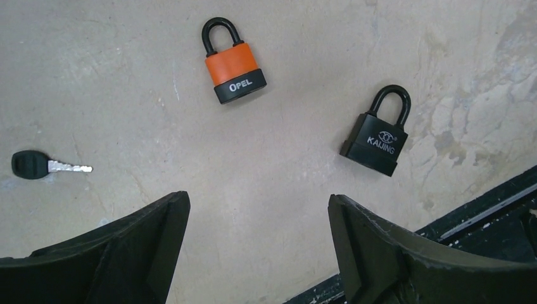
Operator: To set a cup down right next to the black padlock located at (373, 145), which side of the image should it go on, right or left?
(A) right
(B) left
Robot: A
Operator: Zoomed in at the top of this image and scrolling down, which of the orange-and-black padlock located at (235, 72) or the black padlock located at (373, 145) comes into view first?
(A) the black padlock
(B) the orange-and-black padlock
Robot: B
Operator: Shove the black padlock located at (373, 145) away from the key located at (32, 164): does it go right or left in this picture?
(A) right
(B) left
Robot: A
Operator: If a cloth is pulled across the picture starting from the left edge, which gets covered first: the orange-and-black padlock located at (235, 72) or the key located at (32, 164)?
(A) the key
(B) the orange-and-black padlock
Robot: A
